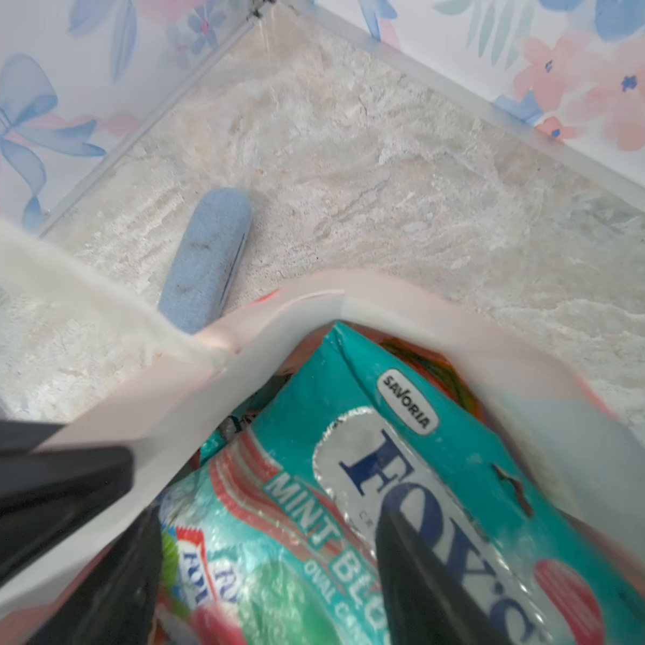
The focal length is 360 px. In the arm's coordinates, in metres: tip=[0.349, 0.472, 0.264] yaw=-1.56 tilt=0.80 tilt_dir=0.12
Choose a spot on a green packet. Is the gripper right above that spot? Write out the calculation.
Green packet: at (359, 442)
Where the gripper would land: (277, 510)
Offset right in the picture ≈ 0.029 m
Offset up in the picture ≈ 0.021 m
Picture right, in the arm's axes = (cos(yaw), sin(yaw)) = (cos(-1.56), sin(-1.56)) = (0.011, -1.000)
Picture up, in the arm's axes = (-sin(yaw), cos(yaw)) = (1.000, 0.011)
Move = offset right × picture right + offset up × picture up = 0.029 × (0.011, -1.000) + 0.021 × (1.000, 0.011) = (0.021, -0.029) m
Target = tip + move = (0.349, 0.472) + (0.021, -0.029) = (0.370, 0.443) m
Length of the move = √(0.021² + (-0.029)²) = 0.036 m
Lined up (within 0.02 m)? 0.036 ≥ 0.02, so no
